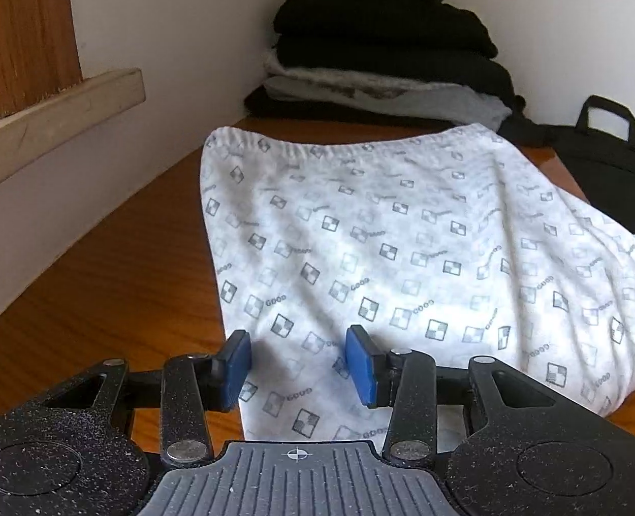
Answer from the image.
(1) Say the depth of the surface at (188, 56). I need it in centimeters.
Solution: approx. 34.5cm
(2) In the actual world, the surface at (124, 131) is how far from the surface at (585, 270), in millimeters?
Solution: approx. 358mm
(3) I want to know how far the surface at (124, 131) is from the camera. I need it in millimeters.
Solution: approx. 290mm
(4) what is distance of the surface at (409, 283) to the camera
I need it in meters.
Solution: approx. 0.174m
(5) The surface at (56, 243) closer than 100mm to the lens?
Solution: no
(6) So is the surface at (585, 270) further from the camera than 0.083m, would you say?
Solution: yes
